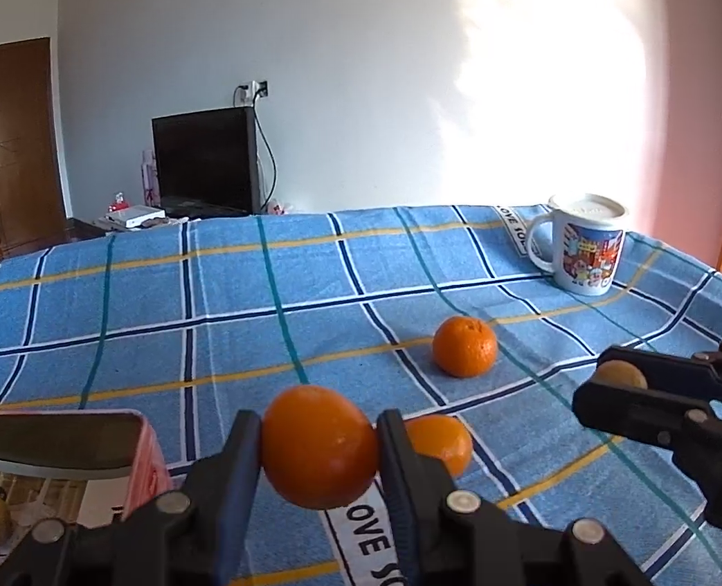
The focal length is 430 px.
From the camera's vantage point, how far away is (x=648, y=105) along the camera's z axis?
83.3 centimetres

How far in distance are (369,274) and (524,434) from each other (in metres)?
0.23

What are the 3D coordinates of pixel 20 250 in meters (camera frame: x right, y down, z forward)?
(-3.236, -0.470, 3.082)

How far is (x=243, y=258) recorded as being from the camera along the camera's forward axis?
0.39 meters

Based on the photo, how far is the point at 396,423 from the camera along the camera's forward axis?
110 millimetres

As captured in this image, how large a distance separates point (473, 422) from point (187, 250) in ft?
0.98

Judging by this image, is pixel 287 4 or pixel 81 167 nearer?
pixel 287 4

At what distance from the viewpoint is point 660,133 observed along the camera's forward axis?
84.2 cm

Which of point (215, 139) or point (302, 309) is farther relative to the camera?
point (215, 139)

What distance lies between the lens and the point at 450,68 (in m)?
1.13

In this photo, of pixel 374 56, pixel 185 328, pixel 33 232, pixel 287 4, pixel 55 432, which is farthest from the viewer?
pixel 33 232

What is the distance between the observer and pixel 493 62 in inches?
41.28

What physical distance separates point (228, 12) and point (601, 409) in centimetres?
204.2

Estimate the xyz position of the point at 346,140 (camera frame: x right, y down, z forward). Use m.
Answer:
(-0.044, -0.549, 1.451)

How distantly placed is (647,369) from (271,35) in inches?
69.49

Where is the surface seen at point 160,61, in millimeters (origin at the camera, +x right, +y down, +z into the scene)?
(-1088, -1334, 1942)

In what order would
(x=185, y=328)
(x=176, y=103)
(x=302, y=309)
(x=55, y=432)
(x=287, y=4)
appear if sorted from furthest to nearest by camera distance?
(x=176, y=103) > (x=287, y=4) > (x=302, y=309) > (x=185, y=328) > (x=55, y=432)

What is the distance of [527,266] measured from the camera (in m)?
0.48

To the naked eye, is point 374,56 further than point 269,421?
Yes

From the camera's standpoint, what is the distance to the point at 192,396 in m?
0.26

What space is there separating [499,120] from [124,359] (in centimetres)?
115.5

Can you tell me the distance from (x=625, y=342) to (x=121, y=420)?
399 mm

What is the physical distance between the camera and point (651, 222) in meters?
0.94
